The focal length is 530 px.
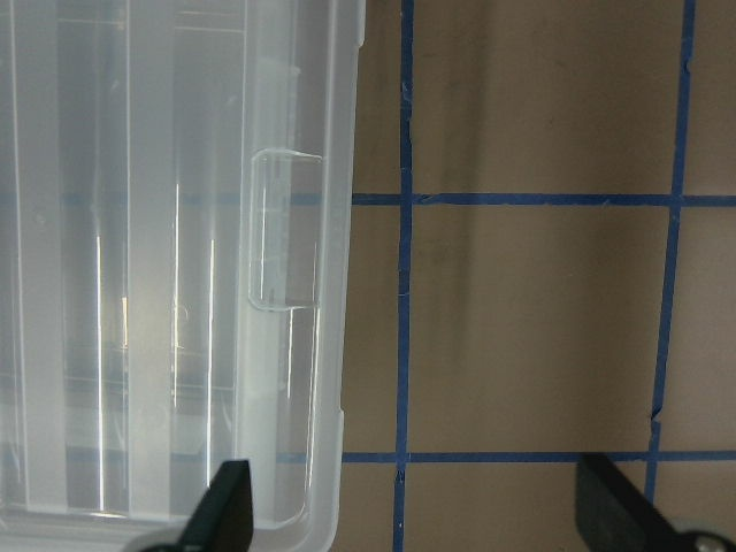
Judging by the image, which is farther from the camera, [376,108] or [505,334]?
[505,334]

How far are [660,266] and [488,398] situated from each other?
19.5cm

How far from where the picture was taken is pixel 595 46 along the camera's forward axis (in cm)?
45.0

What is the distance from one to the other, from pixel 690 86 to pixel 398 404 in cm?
37.6

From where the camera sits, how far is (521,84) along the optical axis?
1.489 ft

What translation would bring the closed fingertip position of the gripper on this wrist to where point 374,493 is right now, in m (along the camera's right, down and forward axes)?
(-0.008, 0.149, 0.346)

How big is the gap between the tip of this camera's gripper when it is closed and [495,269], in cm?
33.8

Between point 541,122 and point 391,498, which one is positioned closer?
point 541,122

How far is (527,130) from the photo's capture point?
0.460 m

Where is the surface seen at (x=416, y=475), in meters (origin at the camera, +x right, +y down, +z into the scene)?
(0.044, 0.188, 0.504)

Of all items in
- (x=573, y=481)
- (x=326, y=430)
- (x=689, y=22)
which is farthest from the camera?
(x=573, y=481)

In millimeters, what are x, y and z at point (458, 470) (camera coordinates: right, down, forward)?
(83, 184, 504)

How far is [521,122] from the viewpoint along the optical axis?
0.459 meters

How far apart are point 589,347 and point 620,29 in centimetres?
27.7

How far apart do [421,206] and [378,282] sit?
0.251 feet

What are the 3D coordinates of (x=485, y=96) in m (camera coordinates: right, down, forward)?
(0.098, -0.153, 0.455)

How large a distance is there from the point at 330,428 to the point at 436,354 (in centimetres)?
19.5

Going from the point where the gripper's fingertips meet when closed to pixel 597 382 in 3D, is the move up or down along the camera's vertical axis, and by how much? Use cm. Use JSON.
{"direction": "down", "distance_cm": 4.1}

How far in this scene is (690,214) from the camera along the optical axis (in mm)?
472

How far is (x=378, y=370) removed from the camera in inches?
19.23

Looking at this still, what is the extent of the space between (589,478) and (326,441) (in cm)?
20.0

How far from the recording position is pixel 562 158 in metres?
0.464

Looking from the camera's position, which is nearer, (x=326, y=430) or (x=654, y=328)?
(x=326, y=430)

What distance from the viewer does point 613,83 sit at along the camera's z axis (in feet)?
1.492

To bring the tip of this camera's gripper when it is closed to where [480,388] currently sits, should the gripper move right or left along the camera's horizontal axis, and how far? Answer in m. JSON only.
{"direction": "right", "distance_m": 0.089}

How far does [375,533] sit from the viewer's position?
1.681ft

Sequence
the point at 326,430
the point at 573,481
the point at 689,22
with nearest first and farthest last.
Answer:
the point at 326,430, the point at 689,22, the point at 573,481
